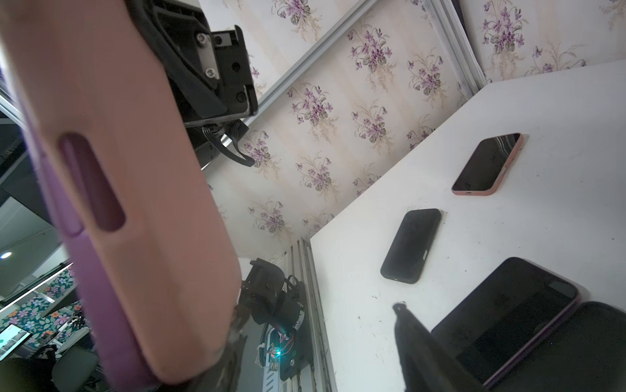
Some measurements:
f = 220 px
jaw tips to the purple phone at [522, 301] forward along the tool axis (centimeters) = 10.8
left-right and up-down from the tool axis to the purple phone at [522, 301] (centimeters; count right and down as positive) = 23.0, 12.0
